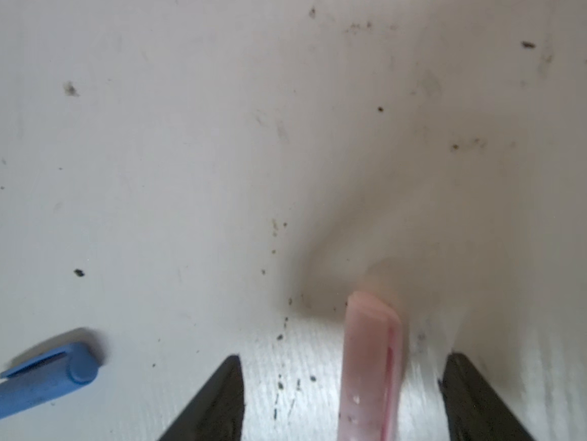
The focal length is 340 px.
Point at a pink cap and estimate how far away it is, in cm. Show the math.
Pixel: (366, 385)
Edge pixels: (339, 391), (398, 395)
Apparent span = sqrt((398 - 339)**2 + (395 - 391)**2) = 59 px
Physical span ~ 1.9 cm
Distance = focal length * physical span / apparent span = 340 * 1.9 / 59 = 10.9 cm
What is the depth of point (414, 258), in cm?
10.2
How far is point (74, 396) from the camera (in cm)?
14.0
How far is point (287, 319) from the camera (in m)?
0.11
